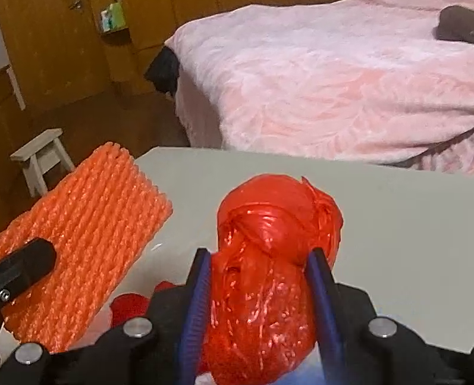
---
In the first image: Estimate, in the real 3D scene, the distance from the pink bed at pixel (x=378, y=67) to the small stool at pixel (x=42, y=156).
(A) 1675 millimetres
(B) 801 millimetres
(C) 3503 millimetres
(A) 1675 millimetres
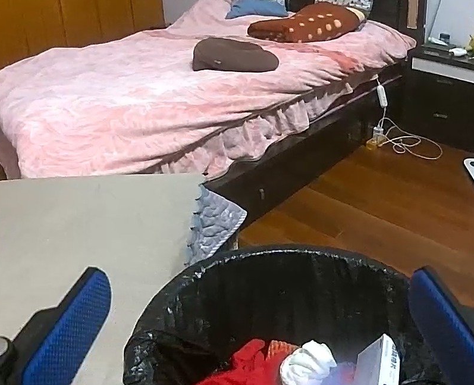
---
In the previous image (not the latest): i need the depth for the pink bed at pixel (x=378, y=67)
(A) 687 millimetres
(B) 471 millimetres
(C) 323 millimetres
(A) 687 millimetres
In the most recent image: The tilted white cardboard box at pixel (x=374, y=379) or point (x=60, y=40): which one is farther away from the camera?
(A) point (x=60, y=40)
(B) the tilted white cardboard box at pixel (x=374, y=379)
(A) point (x=60, y=40)
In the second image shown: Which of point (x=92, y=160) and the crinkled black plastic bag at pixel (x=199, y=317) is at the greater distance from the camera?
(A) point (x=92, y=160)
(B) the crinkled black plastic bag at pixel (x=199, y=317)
(A) point (x=92, y=160)
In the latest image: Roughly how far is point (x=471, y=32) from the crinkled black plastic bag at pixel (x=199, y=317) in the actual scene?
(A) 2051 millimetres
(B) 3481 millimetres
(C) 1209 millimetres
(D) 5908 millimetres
(A) 2051 millimetres
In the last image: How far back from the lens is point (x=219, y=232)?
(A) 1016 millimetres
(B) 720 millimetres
(B) 720 millimetres
